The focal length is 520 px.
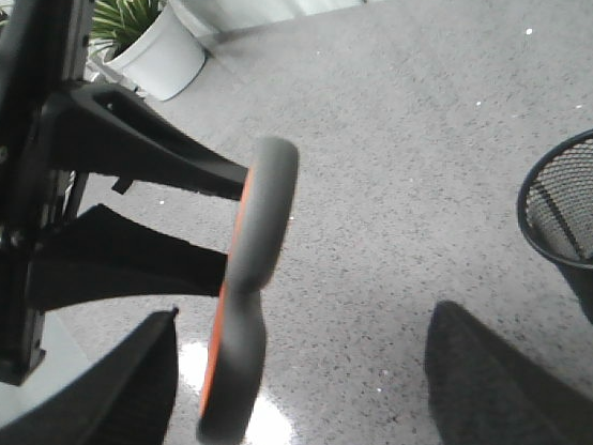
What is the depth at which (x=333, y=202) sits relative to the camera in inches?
21.30

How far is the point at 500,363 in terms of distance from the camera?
0.086m

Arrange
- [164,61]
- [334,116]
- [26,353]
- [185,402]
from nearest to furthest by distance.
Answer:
1. [26,353]
2. [185,402]
3. [334,116]
4. [164,61]

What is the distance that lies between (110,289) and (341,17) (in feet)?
2.323

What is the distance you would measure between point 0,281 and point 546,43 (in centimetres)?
48.6

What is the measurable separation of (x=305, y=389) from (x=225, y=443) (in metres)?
0.316

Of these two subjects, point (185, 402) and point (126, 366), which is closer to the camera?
point (126, 366)

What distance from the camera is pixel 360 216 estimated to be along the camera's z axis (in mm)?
502

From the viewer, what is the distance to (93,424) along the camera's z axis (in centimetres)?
7.3

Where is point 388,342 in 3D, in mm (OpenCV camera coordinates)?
(69, 91, 400)

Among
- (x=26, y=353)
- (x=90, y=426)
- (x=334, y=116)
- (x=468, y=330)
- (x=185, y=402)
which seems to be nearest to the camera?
(x=90, y=426)

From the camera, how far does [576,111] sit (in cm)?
41.6

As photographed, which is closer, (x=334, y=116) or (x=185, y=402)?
(x=185, y=402)

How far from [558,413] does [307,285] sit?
1.383 feet

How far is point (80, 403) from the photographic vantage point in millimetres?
79

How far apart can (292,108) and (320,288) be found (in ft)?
1.067

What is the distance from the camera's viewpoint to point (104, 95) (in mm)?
183

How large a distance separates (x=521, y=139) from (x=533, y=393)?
400mm

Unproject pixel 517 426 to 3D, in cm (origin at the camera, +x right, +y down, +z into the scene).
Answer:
(3.0, 2.8, 7.3)

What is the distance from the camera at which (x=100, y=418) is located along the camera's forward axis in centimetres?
7.4

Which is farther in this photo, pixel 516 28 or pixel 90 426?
pixel 516 28

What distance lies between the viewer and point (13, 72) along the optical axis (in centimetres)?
15.9

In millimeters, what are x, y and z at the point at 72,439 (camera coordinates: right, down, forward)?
(-29, 28, 69)
